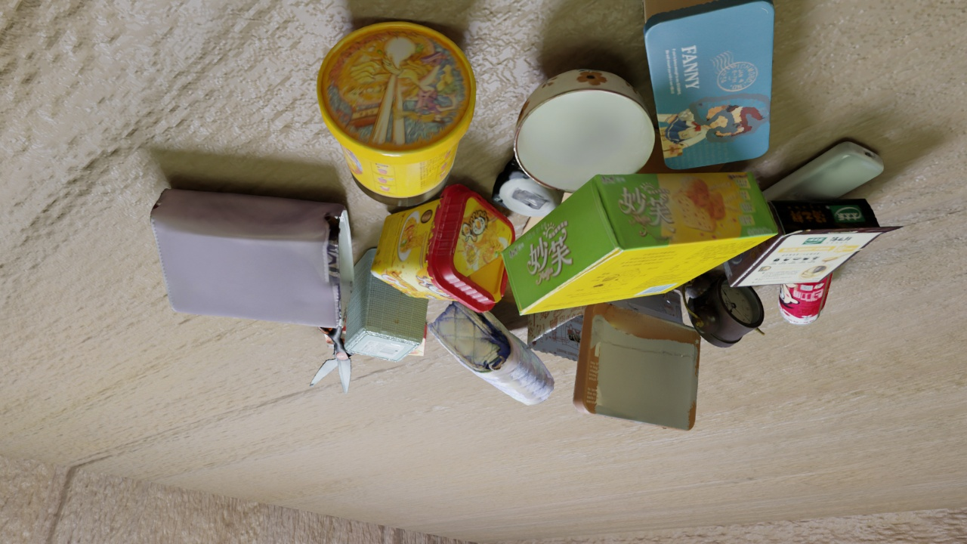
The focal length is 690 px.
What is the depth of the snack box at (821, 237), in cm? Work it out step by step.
Endpoints: (722, 267), (900, 226)
Actual span ≈ 18.3 cm
Span in the image = √((900 − 722)² + (267 − 226)²) = 183 px
Distance from the camera = focal length × actual span / span in the image = 690 × 18.3 / 183 = 69.0 cm
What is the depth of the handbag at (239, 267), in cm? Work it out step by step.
Endpoints: (156, 245), (353, 265)
Actual span ≈ 22.1 cm
Span in the image = √((353 − 156)² + (265 − 245)²) = 198 px
Distance from the camera = focal length × actual span / span in the image = 690 × 22.1 / 198 = 77.0 cm
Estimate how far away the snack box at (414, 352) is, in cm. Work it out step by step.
Endpoints: (325, 343), (426, 338)
Actual span ≈ 15.5 cm
Span in the image = √((426 − 325)² + (343 − 338)²) = 101 px
Distance from the camera = focal length × actual span / span in the image = 690 × 15.5 / 101 = 105.9 cm
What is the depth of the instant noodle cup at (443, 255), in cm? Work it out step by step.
Endpoints: (376, 248), (507, 278)
Actual span ≈ 14.6 cm
Span in the image = √((507 − 376)² + (278 − 248)²) = 134 px
Distance from the camera = focal length × actual span / span in the image = 690 × 14.6 / 134 = 75.2 cm
